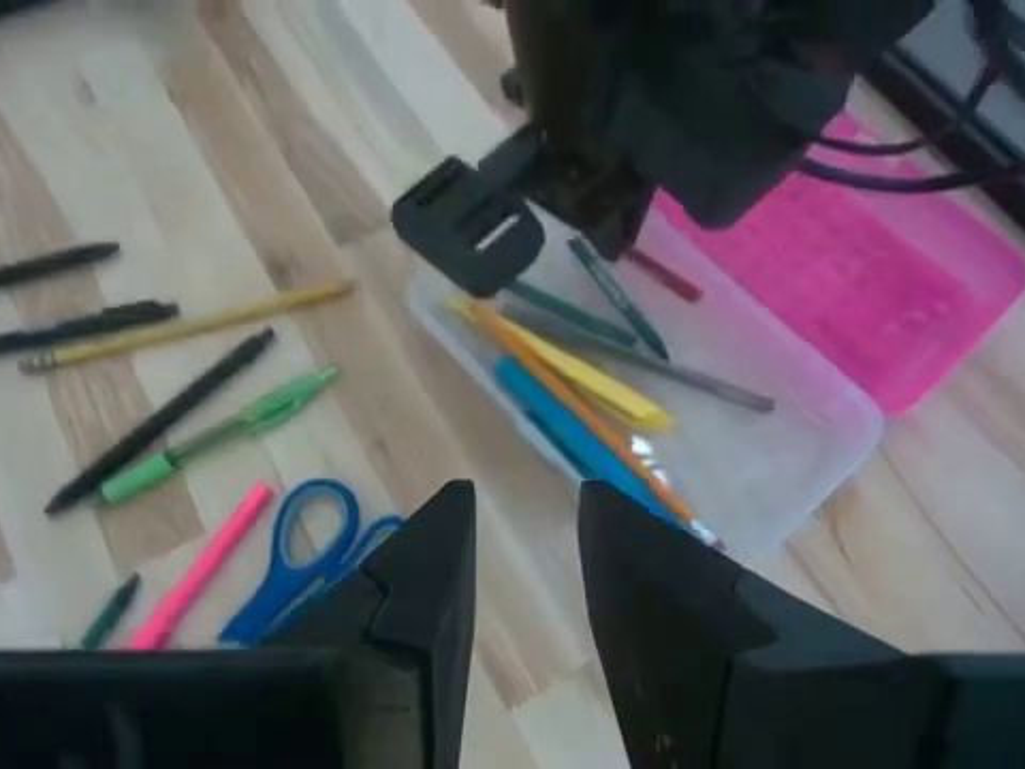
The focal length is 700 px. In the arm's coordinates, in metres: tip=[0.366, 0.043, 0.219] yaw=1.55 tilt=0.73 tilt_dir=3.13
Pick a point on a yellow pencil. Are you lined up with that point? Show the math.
Yellow pencil: at (122, 342)
Spot straight below the gripper: (488, 609)
Error right in the image ≈ -0.199 m
Error up in the image ≈ 0.139 m
Image right, in the arm's axes = (cos(yaw), sin(yaw)) = (cos(1.55), sin(1.55)) = (0.021, 1.000)
Image up, in the arm's axes = (-sin(yaw), cos(yaw)) = (-1.000, 0.021)
Move = error right × image right + error up × image up = -0.199 × (0.021, 1.000) + 0.139 × (-1.000, 0.021) = (-0.143, -0.196) m
Goal = tip + move = (0.366, 0.043) + (-0.143, -0.196) = (0.223, -0.153) m
Length of the move = √((-0.143)² + (-0.196)²) = 0.243 m
Lined up (within 0.02 m)? 0.243 ≥ 0.02, so no
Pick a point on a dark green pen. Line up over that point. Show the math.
Dark green pen: at (107, 620)
Spot straight below the gripper: (488, 609)
Error right in the image ≈ -0.180 m
Error up in the image ≈ -0.006 m
Image right, in the arm's axes = (cos(yaw), sin(yaw)) = (cos(1.55), sin(1.55)) = (0.021, 1.000)
Image up, in the arm's axes = (-sin(yaw), cos(yaw)) = (-1.000, 0.021)
Move = error right × image right + error up × image up = -0.180 × (0.021, 1.000) + (-0.006) × (-1.000, 0.021) = (0.002, -0.180) m
Goal = tip + move = (0.366, 0.043) + (0.002, -0.180) = (0.368, -0.137) m
Length of the move = √(0.002² + (-0.180)²) = 0.180 m
Lined up before the move (within 0.02 m)? 0.180 ≥ 0.02, so no
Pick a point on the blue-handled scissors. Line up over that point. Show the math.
Blue-handled scissors: at (297, 584)
Spot straight below the gripper: (488, 609)
Error right in the image ≈ -0.090 m
Error up in the image ≈ 0.010 m
Image right, in the arm's axes = (cos(yaw), sin(yaw)) = (cos(1.55), sin(1.55)) = (0.021, 1.000)
Image up, in the arm's axes = (-sin(yaw), cos(yaw)) = (-1.000, 0.021)
Move = error right × image right + error up × image up = -0.090 × (0.021, 1.000) + 0.010 × (-1.000, 0.021) = (-0.012, -0.090) m
Goal = tip + move = (0.366, 0.043) + (-0.012, -0.090) = (0.354, -0.047) m
Length of the move = √((-0.012)² + (-0.090)²) = 0.091 m
Lined up before the move (within 0.02 m)? 0.091 ≥ 0.02, so no
